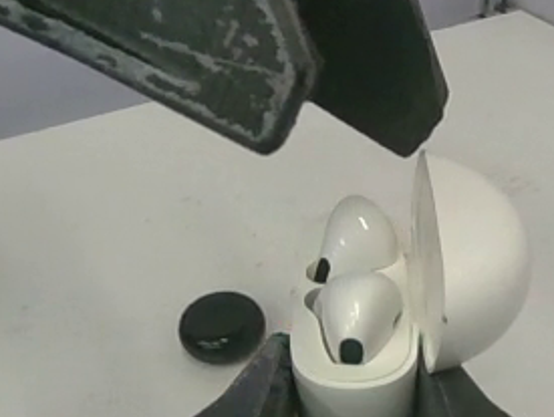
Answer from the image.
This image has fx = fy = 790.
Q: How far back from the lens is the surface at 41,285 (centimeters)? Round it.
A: 51
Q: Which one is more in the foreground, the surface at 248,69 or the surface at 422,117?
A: surface at 248,69
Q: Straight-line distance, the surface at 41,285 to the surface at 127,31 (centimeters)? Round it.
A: 43
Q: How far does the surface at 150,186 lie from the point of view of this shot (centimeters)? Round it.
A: 60
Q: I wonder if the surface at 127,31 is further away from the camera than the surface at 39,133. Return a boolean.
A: false
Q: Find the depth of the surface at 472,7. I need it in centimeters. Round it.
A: 91
